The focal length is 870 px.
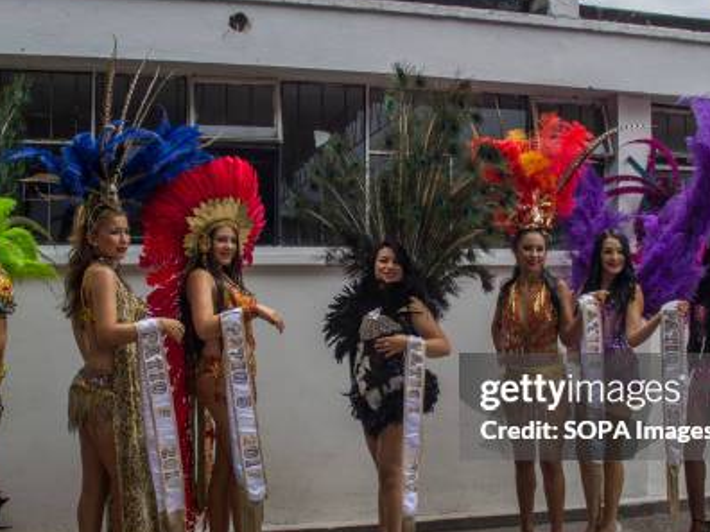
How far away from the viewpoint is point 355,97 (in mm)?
6133

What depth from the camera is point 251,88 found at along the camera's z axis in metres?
5.97

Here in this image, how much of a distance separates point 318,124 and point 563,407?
2.66m

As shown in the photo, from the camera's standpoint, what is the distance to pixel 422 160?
172 inches

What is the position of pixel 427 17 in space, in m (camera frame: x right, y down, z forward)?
(0.50, -1.73, 6.08)

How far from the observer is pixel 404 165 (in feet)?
14.4

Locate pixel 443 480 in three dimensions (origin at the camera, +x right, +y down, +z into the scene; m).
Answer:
(0.59, 1.43, 5.75)

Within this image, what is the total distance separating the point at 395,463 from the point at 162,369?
1283 millimetres

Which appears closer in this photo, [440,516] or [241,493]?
[241,493]

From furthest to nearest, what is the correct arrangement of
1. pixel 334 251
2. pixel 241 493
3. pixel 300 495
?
pixel 300 495
pixel 334 251
pixel 241 493

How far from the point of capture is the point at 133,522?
365 centimetres

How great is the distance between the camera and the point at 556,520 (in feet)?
14.8

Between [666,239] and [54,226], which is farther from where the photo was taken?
[54,226]

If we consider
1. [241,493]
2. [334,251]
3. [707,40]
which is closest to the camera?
[241,493]

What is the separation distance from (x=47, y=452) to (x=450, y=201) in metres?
2.88

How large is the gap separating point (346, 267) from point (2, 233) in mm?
1677

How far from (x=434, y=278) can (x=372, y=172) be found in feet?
2.16

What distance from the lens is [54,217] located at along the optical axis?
5.68m

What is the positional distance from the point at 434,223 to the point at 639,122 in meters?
2.97

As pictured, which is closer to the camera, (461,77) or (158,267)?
(158,267)

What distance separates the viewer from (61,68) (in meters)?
5.69

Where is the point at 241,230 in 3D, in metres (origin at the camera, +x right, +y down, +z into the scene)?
(-0.54, -0.17, 4.16)

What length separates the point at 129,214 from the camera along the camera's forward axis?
437 cm
